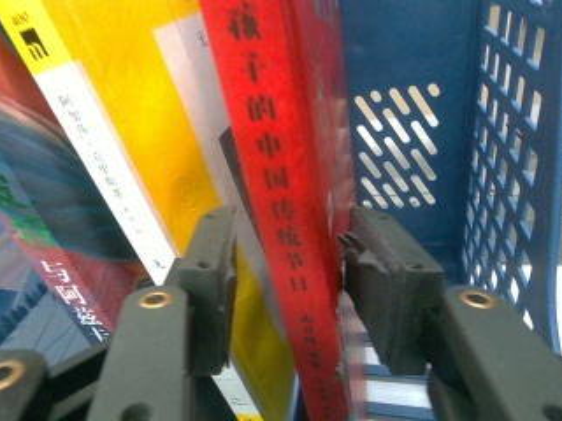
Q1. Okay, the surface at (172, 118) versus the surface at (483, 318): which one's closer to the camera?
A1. The surface at (483, 318).

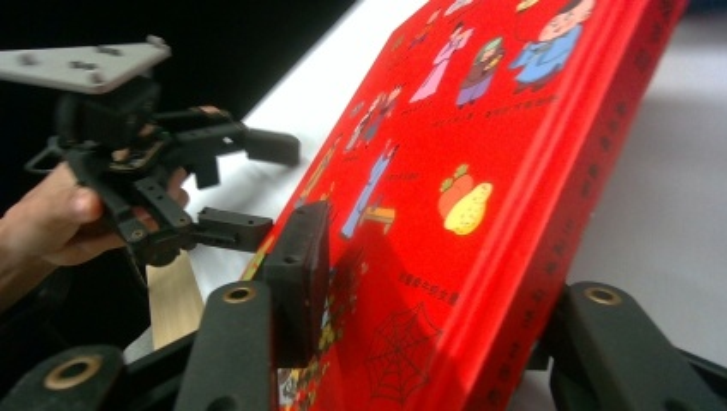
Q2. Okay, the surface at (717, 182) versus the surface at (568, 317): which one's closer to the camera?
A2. The surface at (568, 317).

